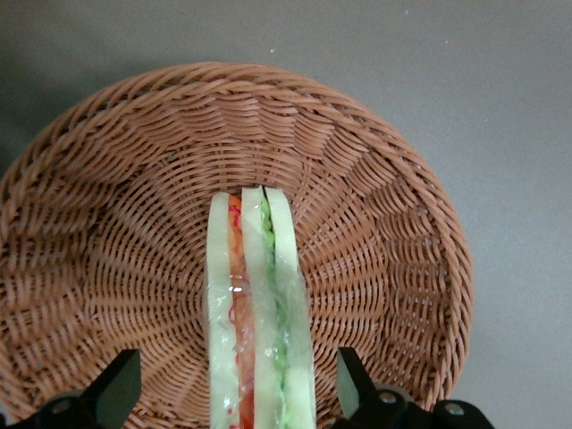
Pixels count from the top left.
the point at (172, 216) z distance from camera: 232 millimeters
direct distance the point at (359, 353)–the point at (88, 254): 202 millimeters
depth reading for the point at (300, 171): 229 millimeters
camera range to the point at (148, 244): 234 millimeters
